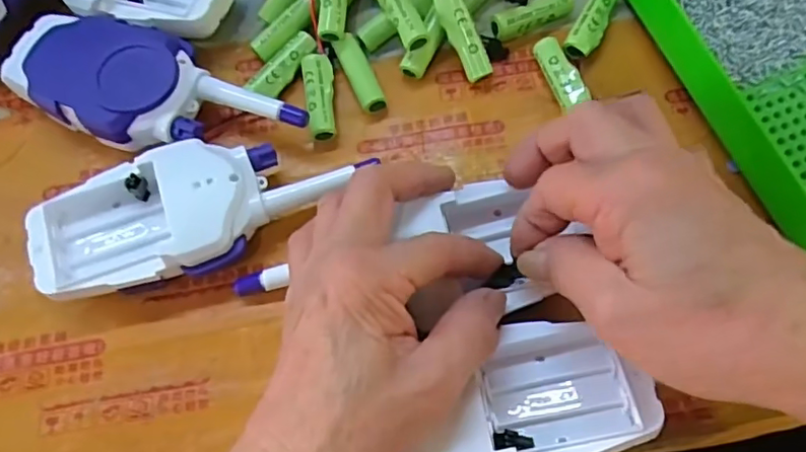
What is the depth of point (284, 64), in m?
0.334
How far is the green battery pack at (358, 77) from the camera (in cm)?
33.9
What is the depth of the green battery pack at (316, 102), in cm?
33.5
